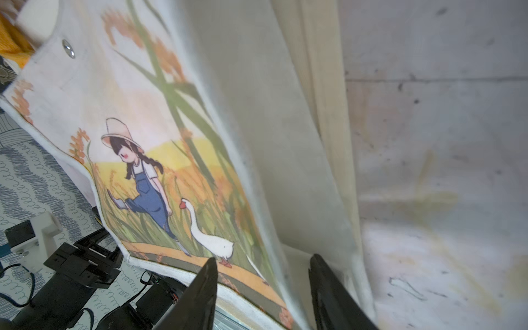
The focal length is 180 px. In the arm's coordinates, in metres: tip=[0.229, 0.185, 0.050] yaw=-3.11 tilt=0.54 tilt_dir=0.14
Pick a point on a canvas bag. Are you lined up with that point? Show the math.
Canvas bag: at (103, 84)
Where the gripper would land: (291, 218)
Offset right in the image ~ -0.112 m
Offset up in the image ~ 0.074 m
Image right, in the arm's axes = (cos(yaw), sin(yaw)) = (cos(-3.11), sin(-3.11)) = (-1.000, -0.032)
Image up, in the arm's axes = (-sin(yaw), cos(yaw)) = (0.032, -1.000)
Move = offset right * image right + offset up * image up = -0.112 * (-1.000, -0.032) + 0.074 * (0.032, -1.000) = (0.114, -0.070) m
New position = tip + move = (0.229, 0.185) + (0.114, -0.070) = (0.343, 0.115) m
Length of the move = sqrt(0.114**2 + (-0.070)**2) = 0.134 m
Lined up (within 0.02 m)? 0.134 >= 0.02, so no
